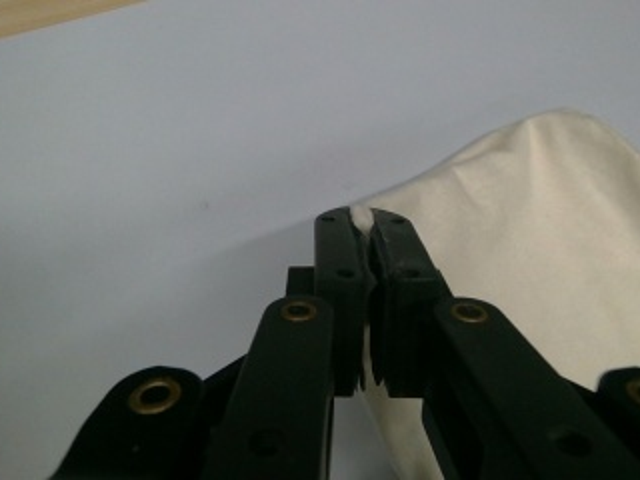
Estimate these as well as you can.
Give me the range from the camera to the bag @ <567, 261>. Round it. I'd estimate 15 centimetres.
Looking at this photo, is the spot at pixel <275, 97> or the spot at pixel <371, 323> farther from where the picture was taken? The spot at pixel <275, 97> is more distant.
What's the distance from my viewpoint to the spot at pixel <125, 163>? Round it. 17 centimetres from the camera.
Camera distance of the spot at pixel <561, 37>? Round it. About 20 centimetres.
what depth is the spot at pixel <371, 123> at
Round it. I'd estimate 18 centimetres.
Looking at this photo, would you say the spot at pixel <101, 177> is nearer to the camera than the spot at pixel <423, 49>? (Y/N) Y.
How far is the bag @ <567, 261> to the spot at pixel <423, 49>? Round it. Close to 11 centimetres.
